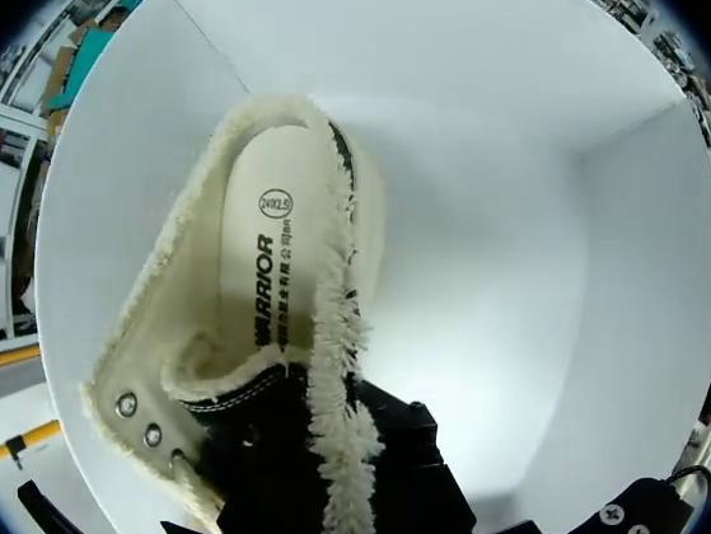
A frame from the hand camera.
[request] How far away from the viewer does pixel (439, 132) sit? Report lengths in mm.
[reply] 169 mm
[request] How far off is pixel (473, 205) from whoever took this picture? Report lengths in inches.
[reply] 6.6 in
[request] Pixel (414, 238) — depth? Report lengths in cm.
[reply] 17.0 cm
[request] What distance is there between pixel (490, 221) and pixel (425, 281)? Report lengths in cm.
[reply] 6.3 cm
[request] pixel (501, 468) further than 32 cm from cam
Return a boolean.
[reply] false
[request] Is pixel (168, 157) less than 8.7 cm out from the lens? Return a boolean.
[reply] false
